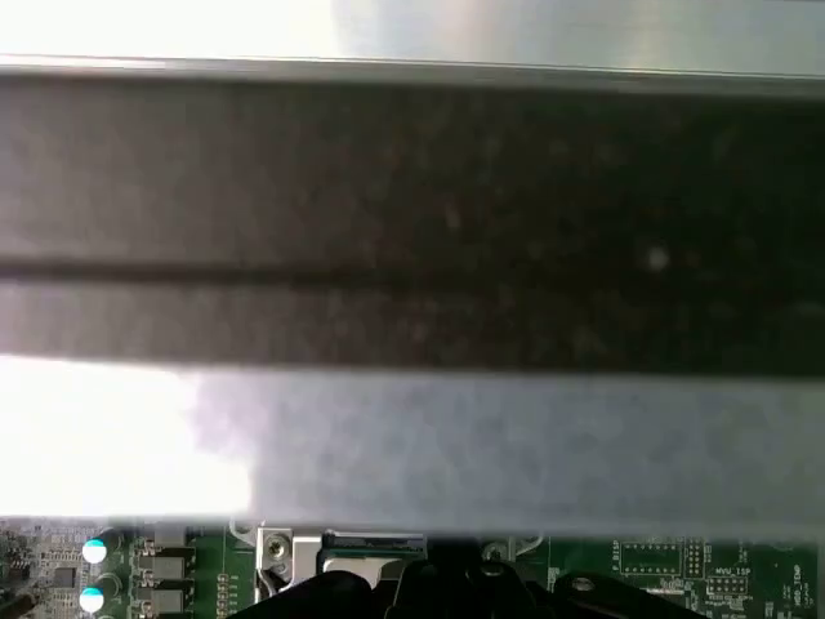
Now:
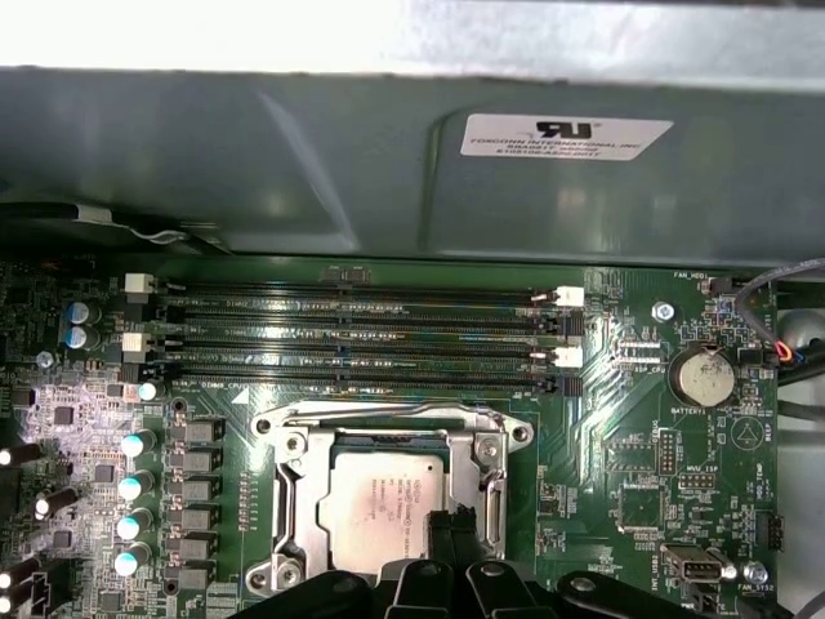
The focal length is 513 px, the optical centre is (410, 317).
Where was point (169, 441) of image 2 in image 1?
[138, 540]
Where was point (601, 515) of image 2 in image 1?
out of view
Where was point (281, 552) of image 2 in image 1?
out of view
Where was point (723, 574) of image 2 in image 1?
out of view
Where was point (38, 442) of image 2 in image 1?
out of view
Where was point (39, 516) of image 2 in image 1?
out of view
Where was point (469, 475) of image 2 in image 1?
hidden
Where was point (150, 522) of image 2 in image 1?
out of view
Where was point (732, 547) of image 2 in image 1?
out of view
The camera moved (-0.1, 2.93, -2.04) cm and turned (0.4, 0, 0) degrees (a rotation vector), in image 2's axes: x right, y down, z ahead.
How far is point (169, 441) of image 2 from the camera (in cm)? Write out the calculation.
Match in image 1: (138, 540)
Lens distortion: small
Without the rotation = (138, 540) rotated by (-0.4, 0, 0) degrees = (137, 544)
Parallax in y = 544 - 441 = 103 px
Pixels from centre = 544 - 317 = 227 px
Depth = (focal length · move down - pixels from centre · move ahead) / parallax = (513 · 2.93 - 227 · (-2.04)) / 103 = (1503.09 - (-463.08)) / 103 = 1966.17 / 103 = 19.1 cm
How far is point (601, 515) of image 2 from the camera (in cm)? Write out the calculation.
Match in image 1: out of view, so can't triangulate
Depth by eye ≈ 18.6 cm
